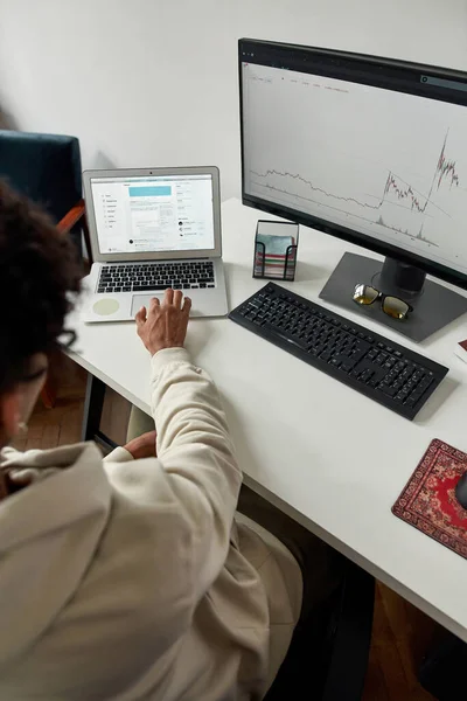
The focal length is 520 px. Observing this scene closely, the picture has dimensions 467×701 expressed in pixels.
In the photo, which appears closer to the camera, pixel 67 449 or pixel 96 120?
pixel 67 449

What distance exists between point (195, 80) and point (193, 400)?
1097 mm

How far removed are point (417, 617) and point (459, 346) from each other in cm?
78

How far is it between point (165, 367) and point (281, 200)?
0.50 meters

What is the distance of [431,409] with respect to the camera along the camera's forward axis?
3.02 ft

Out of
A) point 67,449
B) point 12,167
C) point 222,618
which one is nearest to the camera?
point 67,449

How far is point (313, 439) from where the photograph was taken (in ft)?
2.85

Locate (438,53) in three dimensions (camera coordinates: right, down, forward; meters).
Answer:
(0.43, -0.63, 1.10)

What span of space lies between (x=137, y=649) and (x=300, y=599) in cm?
46

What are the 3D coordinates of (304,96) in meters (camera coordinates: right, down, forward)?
(0.13, -0.48, 0.99)

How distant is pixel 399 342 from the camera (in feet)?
3.42

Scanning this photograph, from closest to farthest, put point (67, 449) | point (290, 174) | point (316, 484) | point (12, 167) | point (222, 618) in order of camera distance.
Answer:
point (67, 449) → point (222, 618) → point (316, 484) → point (290, 174) → point (12, 167)

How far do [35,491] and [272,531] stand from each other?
626mm

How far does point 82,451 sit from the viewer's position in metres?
0.51

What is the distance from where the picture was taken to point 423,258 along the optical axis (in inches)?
40.3

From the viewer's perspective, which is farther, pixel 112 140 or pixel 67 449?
pixel 112 140

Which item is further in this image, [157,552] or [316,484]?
[316,484]

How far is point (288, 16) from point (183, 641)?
131 centimetres

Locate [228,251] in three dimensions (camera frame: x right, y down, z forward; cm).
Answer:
(-1, -24, 128)

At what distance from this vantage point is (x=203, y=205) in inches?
45.8

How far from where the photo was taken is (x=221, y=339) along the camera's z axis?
1.05 metres

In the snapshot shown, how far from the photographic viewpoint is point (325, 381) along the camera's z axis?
96cm

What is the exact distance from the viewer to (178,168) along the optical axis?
44.3 inches
